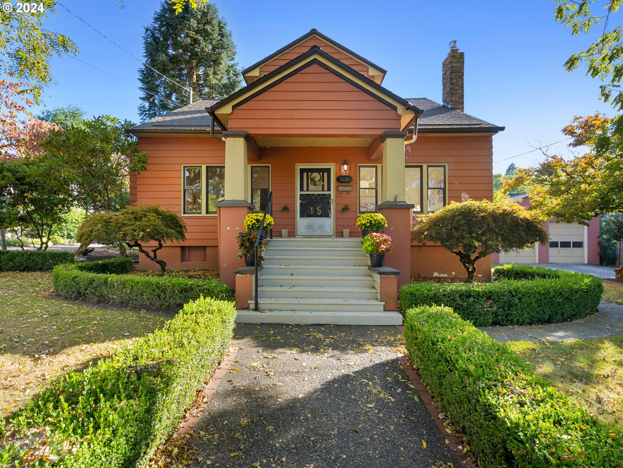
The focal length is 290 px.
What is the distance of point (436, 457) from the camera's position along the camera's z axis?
2.21 meters

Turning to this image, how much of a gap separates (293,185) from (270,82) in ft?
10.9

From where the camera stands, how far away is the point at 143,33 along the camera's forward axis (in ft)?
61.8

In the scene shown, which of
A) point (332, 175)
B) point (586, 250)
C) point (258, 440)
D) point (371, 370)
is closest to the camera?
point (258, 440)

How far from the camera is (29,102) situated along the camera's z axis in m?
14.1

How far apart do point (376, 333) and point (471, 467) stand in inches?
112

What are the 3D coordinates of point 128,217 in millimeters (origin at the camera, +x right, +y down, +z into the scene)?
(-4191, -368, 6723)

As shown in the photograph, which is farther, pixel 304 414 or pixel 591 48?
pixel 591 48

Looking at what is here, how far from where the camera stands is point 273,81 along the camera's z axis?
6.95 metres

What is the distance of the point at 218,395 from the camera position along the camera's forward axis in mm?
3045

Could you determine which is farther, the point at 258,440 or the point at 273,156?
the point at 273,156

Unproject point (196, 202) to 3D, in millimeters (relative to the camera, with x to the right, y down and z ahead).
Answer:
(-3845, -1047, 9820)

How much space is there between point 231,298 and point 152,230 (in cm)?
255

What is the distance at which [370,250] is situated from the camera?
622cm

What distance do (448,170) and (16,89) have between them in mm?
11058

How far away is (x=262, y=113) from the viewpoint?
6.98 m

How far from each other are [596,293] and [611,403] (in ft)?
14.1

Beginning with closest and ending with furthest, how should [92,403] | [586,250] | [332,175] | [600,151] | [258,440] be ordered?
1. [92,403]
2. [258,440]
3. [600,151]
4. [332,175]
5. [586,250]

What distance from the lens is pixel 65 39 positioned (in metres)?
4.43

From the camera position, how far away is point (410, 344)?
3652 millimetres

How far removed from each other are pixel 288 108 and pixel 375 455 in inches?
265

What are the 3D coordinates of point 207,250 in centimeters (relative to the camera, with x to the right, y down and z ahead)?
(-345, 55, 973)

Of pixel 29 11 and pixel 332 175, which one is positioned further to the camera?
pixel 332 175
